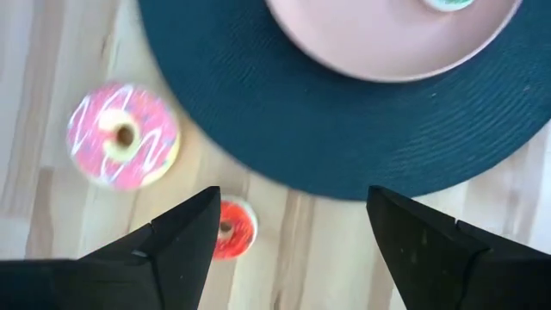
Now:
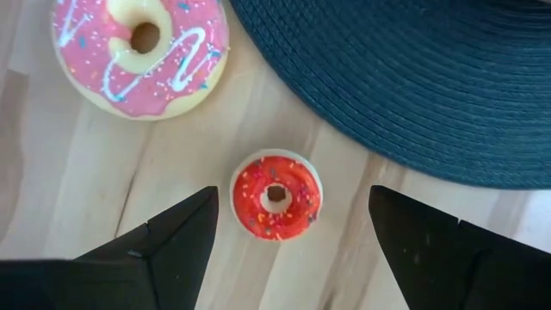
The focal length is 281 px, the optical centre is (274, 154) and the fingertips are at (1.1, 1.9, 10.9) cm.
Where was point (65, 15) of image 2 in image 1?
[74, 134]
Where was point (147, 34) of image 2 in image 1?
[126, 134]
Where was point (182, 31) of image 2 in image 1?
[145, 133]
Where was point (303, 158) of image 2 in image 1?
[240, 199]
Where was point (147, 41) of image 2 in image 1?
[127, 139]
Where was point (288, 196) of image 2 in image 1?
[232, 227]
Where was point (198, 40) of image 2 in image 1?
[156, 137]
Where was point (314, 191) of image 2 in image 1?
[248, 221]
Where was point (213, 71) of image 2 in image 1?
[169, 153]
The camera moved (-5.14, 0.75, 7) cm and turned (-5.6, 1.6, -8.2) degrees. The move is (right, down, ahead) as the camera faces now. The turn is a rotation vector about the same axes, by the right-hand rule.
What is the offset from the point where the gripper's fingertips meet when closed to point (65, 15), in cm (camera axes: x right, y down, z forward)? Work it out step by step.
Match in image 1: (74, 134)
Lens distortion: small
With the camera's turn undone = (74, 134) rotated by (5.6, -1.6, 8.2) degrees = (66, 75)
Parallax in y = 75 - 15 = 60 px
Pixels from centre = 75 - 154 = -79 px
Depth = (focal length · move down - pixels from centre · move ahead) / parallax = (281 · 0.75 - (-79) · 7) / 60 = (210.75 - (-553)) / 60 = 763.75 / 60 = 12.7 cm
Right of the camera ≈ -9.6 cm
Down from the camera ≈ -6.4 cm
Offset = (right, down, depth) - fingertips = (-9.6, -6.4, 12.7) - (1.1, 1.9, 10.9) = (-10.7, -8.3, 1.8) cm
Between the fingers? no
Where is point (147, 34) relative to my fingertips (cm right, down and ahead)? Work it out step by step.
Match in image 1: (126, 134)
Lens distortion: small
With the camera's turn undone = (126, 134) rotated by (5.6, -1.6, 8.2) degrees = (120, 83)
Parallax in y = 83 - 34 = 49 px
Pixels from centre = 83 - 154 = -71 px
Depth = (focal length · move down - pixels from centre · move ahead) / parallax = (281 · 0.75 - (-71) · 7) / 49 = (210.75 - (-497)) / 49 = 707.75 / 49 = 14.4 cm
Right of the camera = (x - centre x) · depth / focal length = (147 - 274) · 14.4 / 281 = -6.5 cm
Down from the camera = (y - centre y) · depth / focal length = (34 - 154) · 14.4 / 281 = -6.1 cm
Offset = (right, down, depth) - fingertips = (-6.5, -6.1, 14.4) - (1.1, 1.9, 10.9) = (-7.6, -8.0, 3.5) cm
Between the fingers? no
